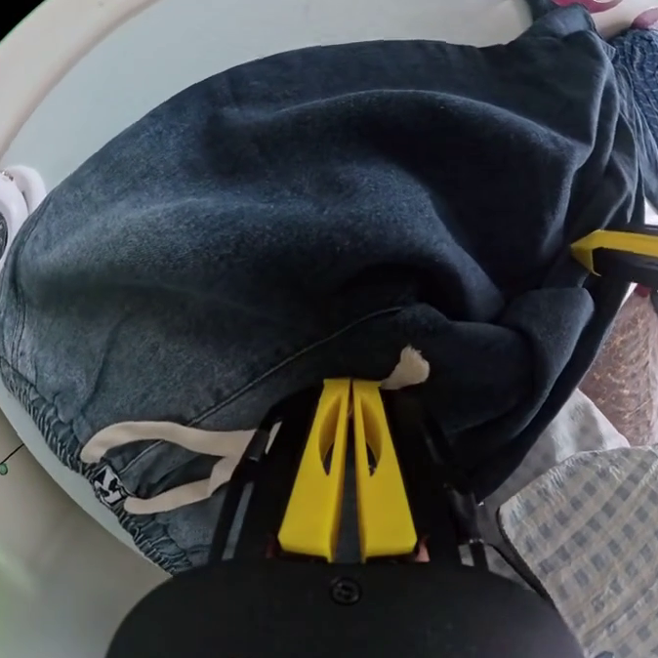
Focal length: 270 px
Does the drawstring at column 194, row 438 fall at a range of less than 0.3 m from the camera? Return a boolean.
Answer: True
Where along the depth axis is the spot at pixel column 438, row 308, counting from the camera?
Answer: Depth: 14.2 cm.
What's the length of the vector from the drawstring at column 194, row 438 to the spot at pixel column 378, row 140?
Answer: Straight line: 22.9 cm.
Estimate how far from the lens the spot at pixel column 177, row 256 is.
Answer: The camera is 12.7 cm from the spot at pixel column 177, row 256.
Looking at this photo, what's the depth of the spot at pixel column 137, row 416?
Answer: Approximately 16.0 cm.
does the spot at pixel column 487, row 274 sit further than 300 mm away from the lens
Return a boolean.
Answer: False
